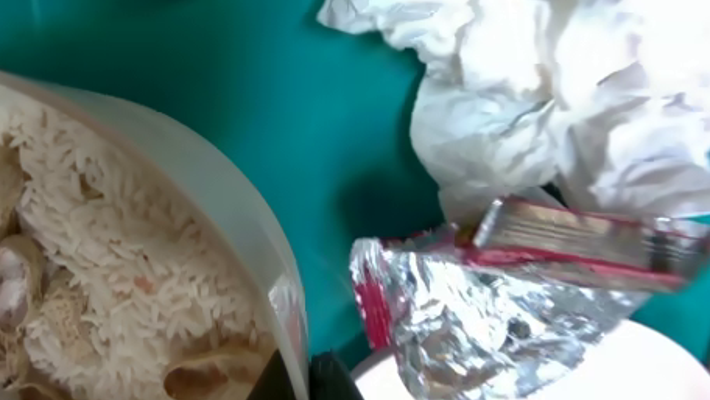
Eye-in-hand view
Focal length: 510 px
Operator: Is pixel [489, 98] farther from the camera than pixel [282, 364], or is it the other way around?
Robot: pixel [489, 98]
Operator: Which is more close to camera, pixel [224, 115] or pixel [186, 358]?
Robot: pixel [186, 358]
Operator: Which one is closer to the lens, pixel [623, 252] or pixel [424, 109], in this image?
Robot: pixel [623, 252]
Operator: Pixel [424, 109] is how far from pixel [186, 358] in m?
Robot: 0.107 m
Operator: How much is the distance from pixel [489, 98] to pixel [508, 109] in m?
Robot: 0.008 m
